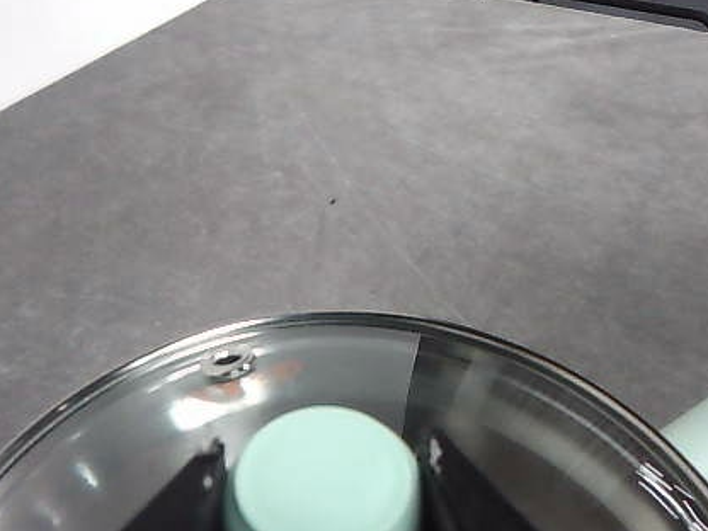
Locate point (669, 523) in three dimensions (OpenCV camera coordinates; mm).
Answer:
(67, 55, 167)

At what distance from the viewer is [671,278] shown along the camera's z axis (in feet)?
1.414

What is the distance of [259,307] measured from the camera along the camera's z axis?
415 mm

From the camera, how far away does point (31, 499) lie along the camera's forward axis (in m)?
0.158

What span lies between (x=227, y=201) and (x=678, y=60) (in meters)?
0.392

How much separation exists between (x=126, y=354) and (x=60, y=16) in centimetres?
35.2

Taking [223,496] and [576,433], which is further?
[576,433]

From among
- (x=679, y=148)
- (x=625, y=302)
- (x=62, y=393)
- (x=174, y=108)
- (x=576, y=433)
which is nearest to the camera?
(x=576, y=433)

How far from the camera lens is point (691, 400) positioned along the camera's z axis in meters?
0.363

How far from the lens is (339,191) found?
1.643 ft

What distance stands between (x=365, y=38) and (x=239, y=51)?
0.364 ft

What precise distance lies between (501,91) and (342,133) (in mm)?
136

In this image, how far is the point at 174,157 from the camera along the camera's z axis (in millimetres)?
534

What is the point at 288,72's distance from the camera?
634mm

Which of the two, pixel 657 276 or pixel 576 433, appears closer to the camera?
pixel 576 433

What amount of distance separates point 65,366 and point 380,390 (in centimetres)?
24.4

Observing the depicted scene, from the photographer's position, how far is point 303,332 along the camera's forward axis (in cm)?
19.4

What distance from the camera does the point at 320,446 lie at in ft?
0.400

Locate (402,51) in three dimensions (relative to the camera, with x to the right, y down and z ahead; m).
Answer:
(0.041, -0.181, 0.660)

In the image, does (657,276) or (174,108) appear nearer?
(657,276)

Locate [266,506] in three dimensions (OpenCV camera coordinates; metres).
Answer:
(-0.013, 0.035, 0.112)

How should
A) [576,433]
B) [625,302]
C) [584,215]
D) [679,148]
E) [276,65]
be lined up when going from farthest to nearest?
[276,65] → [679,148] → [584,215] → [625,302] → [576,433]

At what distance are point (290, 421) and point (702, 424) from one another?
135mm
